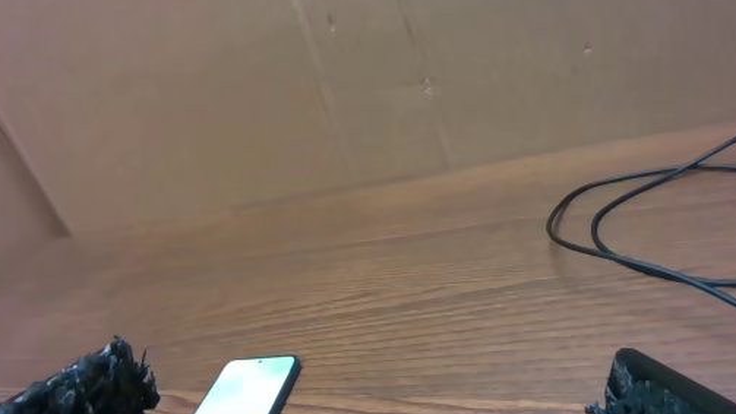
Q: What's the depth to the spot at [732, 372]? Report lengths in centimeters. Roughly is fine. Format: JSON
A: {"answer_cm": 26}
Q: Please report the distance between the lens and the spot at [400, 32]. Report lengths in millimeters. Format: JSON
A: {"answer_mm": 585}
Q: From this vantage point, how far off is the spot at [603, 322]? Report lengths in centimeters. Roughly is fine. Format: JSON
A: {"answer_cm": 33}
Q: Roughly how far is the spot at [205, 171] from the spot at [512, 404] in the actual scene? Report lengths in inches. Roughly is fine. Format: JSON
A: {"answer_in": 25}
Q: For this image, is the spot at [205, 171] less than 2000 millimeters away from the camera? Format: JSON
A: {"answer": true}
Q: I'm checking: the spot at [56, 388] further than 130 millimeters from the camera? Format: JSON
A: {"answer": false}
